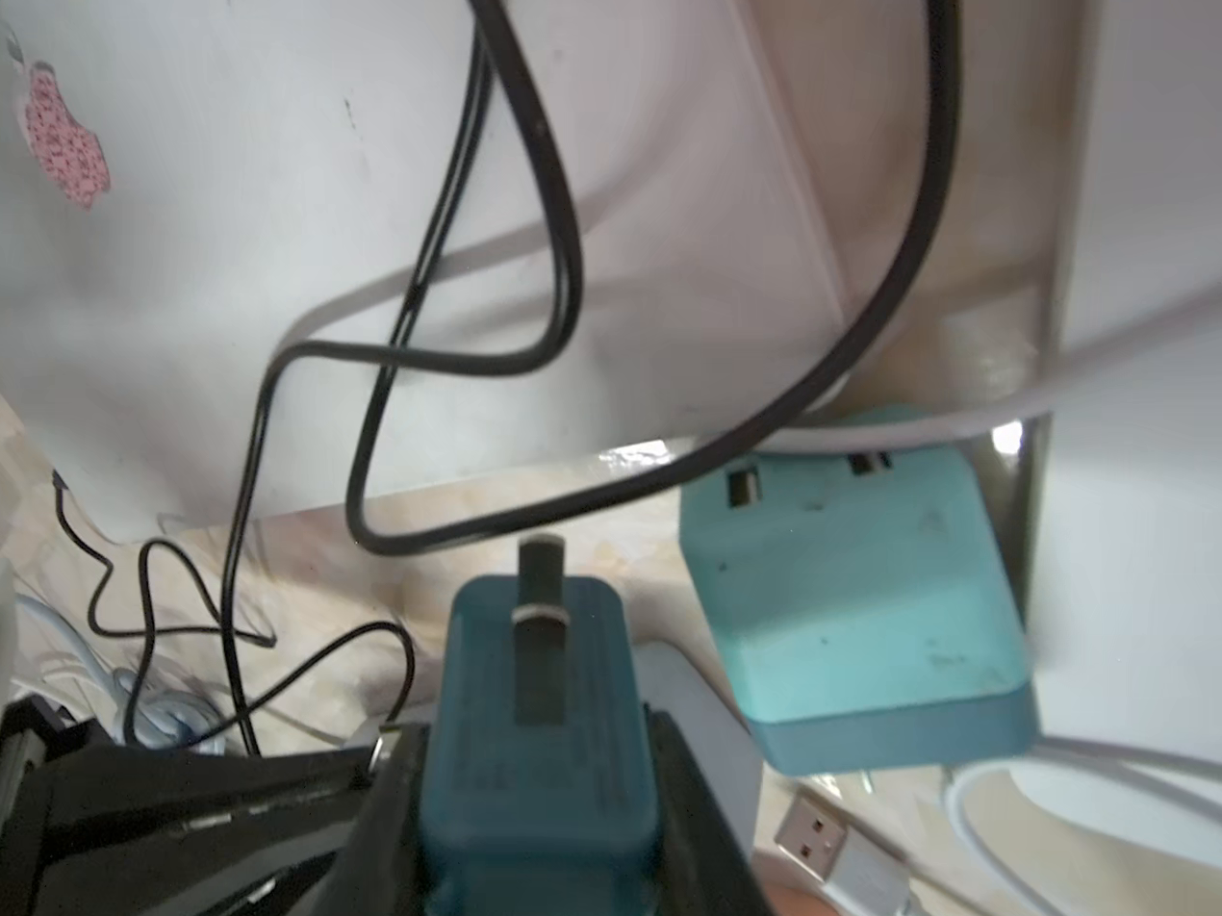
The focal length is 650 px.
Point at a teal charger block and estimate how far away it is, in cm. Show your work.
Location: (846, 562)
Edge pixels: (831, 456), (880, 767)
Size in pixels = √((880 - 831)² + (767 - 456)²) = 315 px
Physical size ≈ 4.9 cm
Distance = focal length × physical size / size in pixels = 650 × 4.9 / 315 = 10.1 cm
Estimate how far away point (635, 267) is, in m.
0.103
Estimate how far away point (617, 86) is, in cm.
9.2
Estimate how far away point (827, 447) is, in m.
0.097
